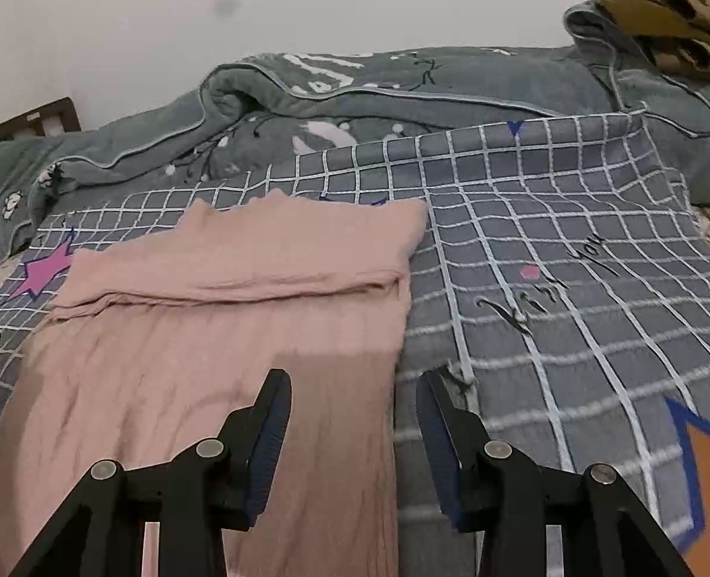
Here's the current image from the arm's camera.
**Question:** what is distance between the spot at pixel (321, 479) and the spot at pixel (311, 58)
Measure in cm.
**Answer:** 69.3 centimetres

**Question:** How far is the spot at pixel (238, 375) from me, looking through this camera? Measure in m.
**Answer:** 0.206 metres

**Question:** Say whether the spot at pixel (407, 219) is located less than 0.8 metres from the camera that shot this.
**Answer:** yes

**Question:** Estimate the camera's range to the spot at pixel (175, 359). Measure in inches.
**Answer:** 8.7 inches

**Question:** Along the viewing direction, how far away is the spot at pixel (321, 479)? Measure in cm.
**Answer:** 15.0 centimetres

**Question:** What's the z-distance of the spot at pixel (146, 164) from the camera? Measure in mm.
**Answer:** 533 millimetres

